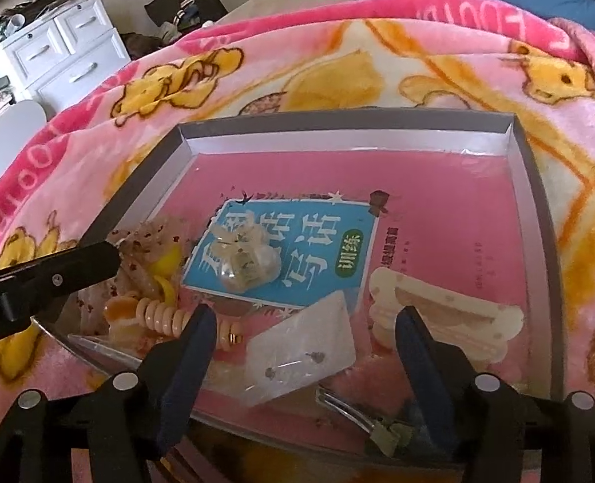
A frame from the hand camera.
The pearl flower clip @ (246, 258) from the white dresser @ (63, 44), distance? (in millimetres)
Roughly 1451 millimetres in a straight line.
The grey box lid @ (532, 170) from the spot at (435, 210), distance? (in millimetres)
Roughly 71 millimetres in a straight line.
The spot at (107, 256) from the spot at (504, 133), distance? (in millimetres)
Roughly 269 millimetres in a straight line.
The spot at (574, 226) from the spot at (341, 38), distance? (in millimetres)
Roughly 393 millimetres in a straight line.
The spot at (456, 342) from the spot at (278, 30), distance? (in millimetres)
Roughly 526 millimetres in a straight line.
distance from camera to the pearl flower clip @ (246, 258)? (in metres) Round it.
Roughly 0.20 metres from the viewpoint.
